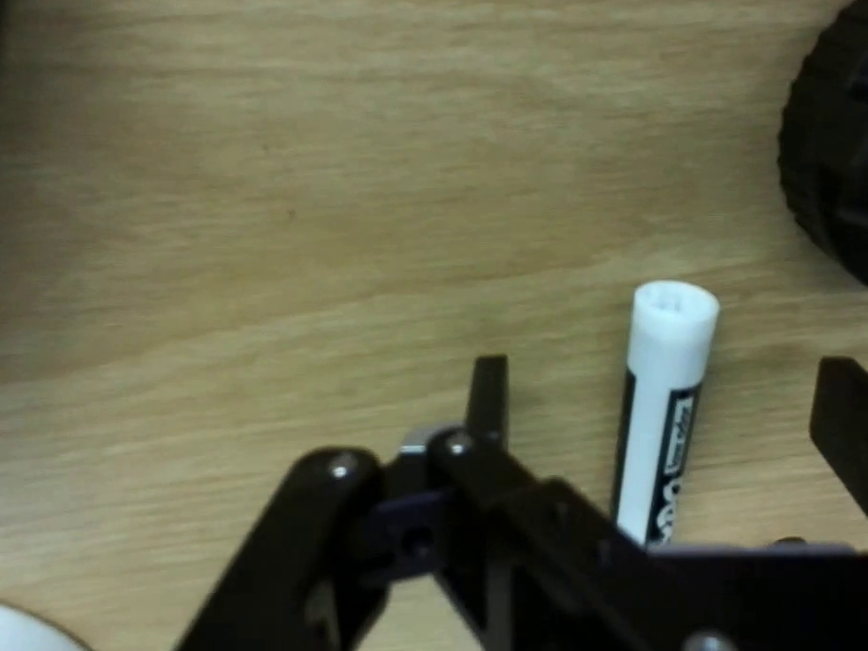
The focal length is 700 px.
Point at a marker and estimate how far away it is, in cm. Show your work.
Location: (675, 310)
Edge pixels: (621, 409), (694, 417)
Apparent size = √((694 − 621)² + (417 − 409)²) = 73 px
Actual size ≈ 1.6 cm
Distance from the camera = focal length × actual size / apparent size = 700 × 1.6 / 73 = 15.3 cm
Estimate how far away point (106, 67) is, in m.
0.13
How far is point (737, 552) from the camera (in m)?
0.10
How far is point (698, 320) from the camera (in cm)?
14.8
